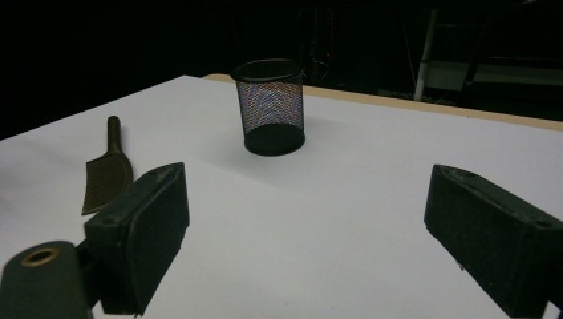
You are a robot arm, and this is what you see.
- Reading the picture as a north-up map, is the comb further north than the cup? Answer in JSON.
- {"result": "no"}
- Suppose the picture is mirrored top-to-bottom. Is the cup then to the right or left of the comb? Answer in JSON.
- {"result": "right"}
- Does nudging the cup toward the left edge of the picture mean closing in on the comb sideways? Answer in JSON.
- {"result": "yes"}
